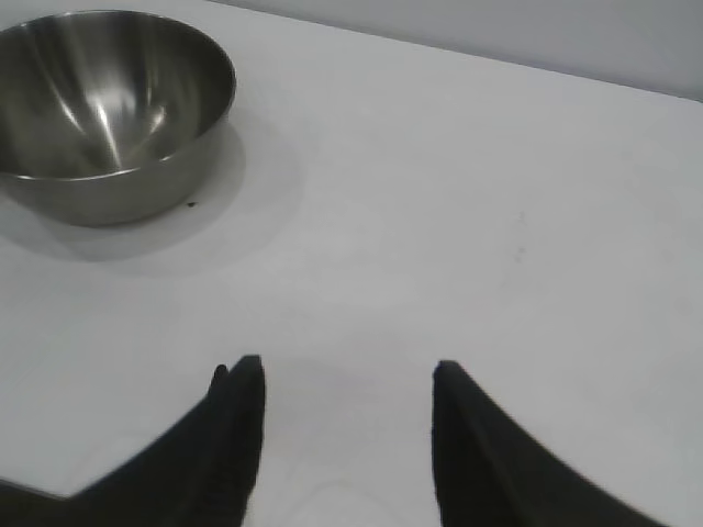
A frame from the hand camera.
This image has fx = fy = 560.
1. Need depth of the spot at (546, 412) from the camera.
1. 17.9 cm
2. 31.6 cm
2.
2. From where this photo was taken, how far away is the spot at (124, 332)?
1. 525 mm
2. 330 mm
2.
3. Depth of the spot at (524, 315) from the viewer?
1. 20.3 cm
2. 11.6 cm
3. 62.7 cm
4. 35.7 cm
4.
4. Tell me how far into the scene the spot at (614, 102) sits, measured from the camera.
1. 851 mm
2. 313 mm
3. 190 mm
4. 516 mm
4.
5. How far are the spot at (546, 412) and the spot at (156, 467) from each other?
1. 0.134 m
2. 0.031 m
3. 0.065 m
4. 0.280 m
4.
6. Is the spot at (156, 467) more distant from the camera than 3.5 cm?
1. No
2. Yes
2.
